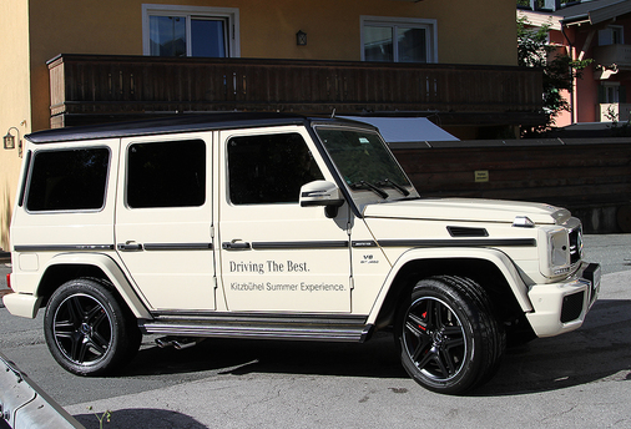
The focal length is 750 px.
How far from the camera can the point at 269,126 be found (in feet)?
18.6

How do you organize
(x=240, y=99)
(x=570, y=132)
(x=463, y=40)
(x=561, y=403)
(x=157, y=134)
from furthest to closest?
(x=570, y=132)
(x=463, y=40)
(x=240, y=99)
(x=157, y=134)
(x=561, y=403)

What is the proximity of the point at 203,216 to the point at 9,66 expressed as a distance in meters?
12.9

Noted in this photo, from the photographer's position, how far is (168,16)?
54.2 feet

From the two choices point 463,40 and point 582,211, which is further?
point 463,40

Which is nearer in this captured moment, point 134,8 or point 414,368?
point 414,368

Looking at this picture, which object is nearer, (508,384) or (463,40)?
(508,384)

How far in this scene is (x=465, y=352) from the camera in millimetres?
5049

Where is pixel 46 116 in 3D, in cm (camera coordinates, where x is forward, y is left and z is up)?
(1501, 548, 199)

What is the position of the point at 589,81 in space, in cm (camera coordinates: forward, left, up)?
(3427, -1253, 609)

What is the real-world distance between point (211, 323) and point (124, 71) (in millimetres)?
9718

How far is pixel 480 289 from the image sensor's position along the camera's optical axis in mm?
5198

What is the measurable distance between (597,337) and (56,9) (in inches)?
499

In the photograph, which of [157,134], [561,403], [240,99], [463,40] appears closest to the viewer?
[561,403]

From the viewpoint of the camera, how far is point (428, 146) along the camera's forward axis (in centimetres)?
1429

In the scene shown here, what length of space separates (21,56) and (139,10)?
8.71 ft

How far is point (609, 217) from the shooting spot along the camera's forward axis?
16074mm

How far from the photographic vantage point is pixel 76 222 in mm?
6197

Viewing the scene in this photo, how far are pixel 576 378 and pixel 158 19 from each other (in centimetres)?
1328

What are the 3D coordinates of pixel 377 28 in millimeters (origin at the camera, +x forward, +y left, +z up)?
(18961, -1577, 4764)

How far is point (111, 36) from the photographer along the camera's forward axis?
15761 mm

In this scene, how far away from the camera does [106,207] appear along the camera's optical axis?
6.10 metres

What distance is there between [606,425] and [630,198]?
12.9m
